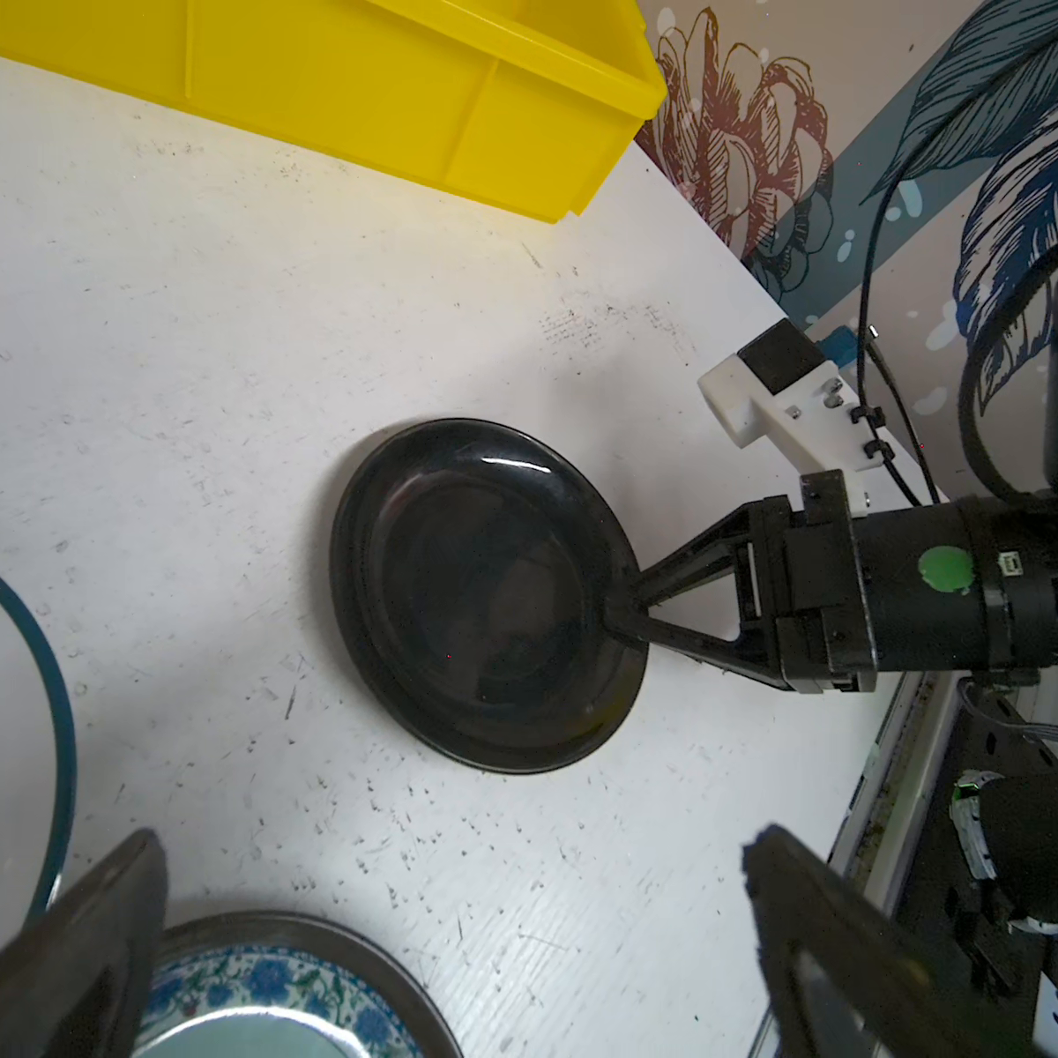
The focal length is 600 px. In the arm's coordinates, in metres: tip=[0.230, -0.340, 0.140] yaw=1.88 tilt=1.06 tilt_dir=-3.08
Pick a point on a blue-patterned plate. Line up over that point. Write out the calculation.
Blue-patterned plate: at (285, 986)
Spot straight below the gripper: (300, 877)
Error right in the picture ≈ -0.002 m
Error up in the picture ≈ -0.027 m
Picture right, in the arm's axes = (cos(yaw), sin(yaw)) = (cos(1.88), sin(1.88)) = (-0.304, 0.953)
Picture up, in the arm's axes = (-sin(yaw), cos(yaw)) = (-0.953, -0.304)
Move = error right · picture right + error up · picture up = -0.002 · (-0.304, 0.953) + (-0.027) · (-0.953, -0.304) = (0.026, 0.006) m
New position = tip + move = (0.230, -0.340) + (0.026, 0.006) = (0.256, -0.334) m
Length of the move = √(0.026² + 0.006²) = 0.027 m
Lined up before the move (within 0.02 m)? 0.027 ≥ 0.02, so no
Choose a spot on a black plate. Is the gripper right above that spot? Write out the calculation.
Black plate: at (479, 545)
Spot straight below the gripper: (300, 877)
Error right in the picture ≈ 0.065 m
Error up in the picture ≈ 0.126 m
Picture right, in the arm's axes = (cos(yaw), sin(yaw)) = (cos(1.88), sin(1.88)) = (-0.304, 0.953)
Picture up, in the arm's axes = (-sin(yaw), cos(yaw)) = (-0.953, -0.304)
Move = error right · picture right + error up · picture up = 0.065 · (-0.304, 0.953) + 0.126 · (-0.953, -0.304) = (-0.140, 0.024) m
New position = tip + move = (0.230, -0.340) + (-0.140, 0.024) = (0.090, -0.316) m
Length of the move = √((-0.140)² + 0.024²) = 0.142 m
Lined up (within 0.02 m)? 0.142 ≥ 0.02, so no
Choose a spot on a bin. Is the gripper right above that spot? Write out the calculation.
Bin: at (496, 100)
Spot straight below the gripper: (300, 877)
Error right in the picture ≈ 0.048 m
Error up in the picture ≈ 0.352 m
Picture right, in the arm's axes = (cos(yaw), sin(yaw)) = (cos(1.88), sin(1.88)) = (-0.304, 0.953)
Picture up, in the arm's axes = (-sin(yaw), cos(yaw)) = (-0.953, -0.304)
Move = error right · picture right + error up · picture up = 0.048 · (-0.304, 0.953) + 0.352 · (-0.953, -0.304) = (-0.350, -0.061) m
New position = tip + move = (0.230, -0.340) + (-0.350, -0.061) = (-0.120, -0.401) m
Length of the move = √((-0.350)² + (-0.061)²) = 0.355 m
Lined up (within 0.02 m)? 0.355 ≥ 0.02, so no
